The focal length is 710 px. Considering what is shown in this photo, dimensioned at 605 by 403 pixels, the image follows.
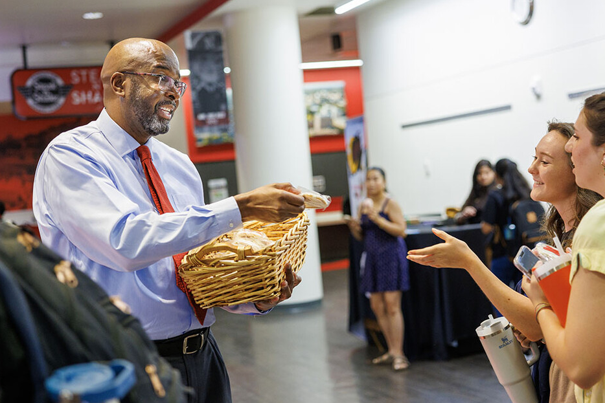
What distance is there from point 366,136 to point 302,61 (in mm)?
4281

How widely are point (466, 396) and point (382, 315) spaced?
3.84 feet

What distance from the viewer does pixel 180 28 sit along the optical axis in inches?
371

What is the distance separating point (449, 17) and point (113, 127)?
20.0ft

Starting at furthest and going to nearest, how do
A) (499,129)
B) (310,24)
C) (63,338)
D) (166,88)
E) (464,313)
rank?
(310,24), (499,129), (464,313), (166,88), (63,338)

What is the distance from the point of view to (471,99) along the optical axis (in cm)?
737

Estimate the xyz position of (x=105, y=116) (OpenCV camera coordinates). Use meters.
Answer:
(-0.58, -0.25, 2.08)

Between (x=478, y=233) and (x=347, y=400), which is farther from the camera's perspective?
(x=478, y=233)

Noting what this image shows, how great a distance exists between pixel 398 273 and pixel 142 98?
156 inches

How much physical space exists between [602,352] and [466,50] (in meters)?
6.26

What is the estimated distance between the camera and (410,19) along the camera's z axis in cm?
810

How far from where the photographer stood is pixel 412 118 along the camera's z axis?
8381 mm

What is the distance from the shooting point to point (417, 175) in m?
8.38

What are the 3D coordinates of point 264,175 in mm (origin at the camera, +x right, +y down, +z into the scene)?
(-430, -294, 8052)

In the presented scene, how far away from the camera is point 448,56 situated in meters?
7.61

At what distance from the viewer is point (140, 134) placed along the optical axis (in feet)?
6.80

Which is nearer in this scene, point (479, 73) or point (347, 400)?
point (347, 400)

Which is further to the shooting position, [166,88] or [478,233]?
[478,233]

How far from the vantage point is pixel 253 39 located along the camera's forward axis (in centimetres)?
808

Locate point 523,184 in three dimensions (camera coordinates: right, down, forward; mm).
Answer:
(1832, -140, 5947)

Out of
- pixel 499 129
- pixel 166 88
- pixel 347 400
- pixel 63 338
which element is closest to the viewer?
pixel 63 338

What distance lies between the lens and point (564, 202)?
2183 mm

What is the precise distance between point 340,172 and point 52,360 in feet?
44.5
